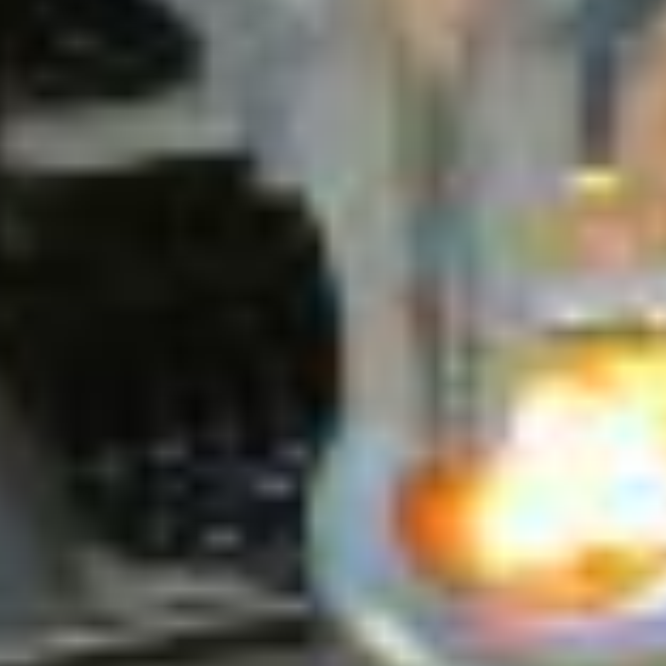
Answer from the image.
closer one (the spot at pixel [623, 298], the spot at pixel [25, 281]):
spot at pixel [623, 298]
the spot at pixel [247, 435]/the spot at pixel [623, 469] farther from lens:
spot at pixel [247, 435]
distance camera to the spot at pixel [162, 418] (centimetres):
186
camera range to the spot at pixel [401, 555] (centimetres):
20
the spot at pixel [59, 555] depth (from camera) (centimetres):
171
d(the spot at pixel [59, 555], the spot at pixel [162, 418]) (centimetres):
21
